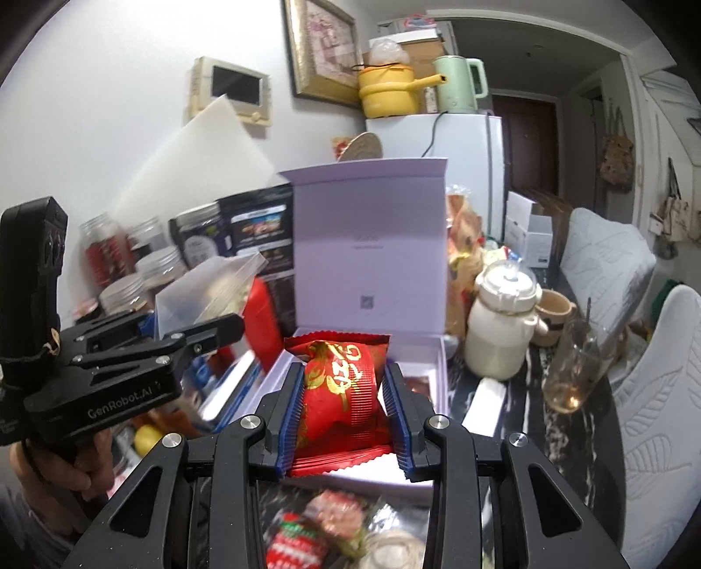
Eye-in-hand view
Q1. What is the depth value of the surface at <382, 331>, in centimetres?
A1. I'd say 38.4 centimetres.

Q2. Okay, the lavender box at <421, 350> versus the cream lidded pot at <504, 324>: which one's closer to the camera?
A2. The cream lidded pot, it seems.

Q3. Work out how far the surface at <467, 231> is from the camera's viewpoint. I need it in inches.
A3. Roughly 12.7 inches.

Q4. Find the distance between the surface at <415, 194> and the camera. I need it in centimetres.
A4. Looks like 34.0 centimetres.

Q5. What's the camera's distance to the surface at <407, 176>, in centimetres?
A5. Maybe 33.7 centimetres.

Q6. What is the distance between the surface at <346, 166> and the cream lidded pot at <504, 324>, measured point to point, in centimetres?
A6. Approximately 28.2 centimetres.

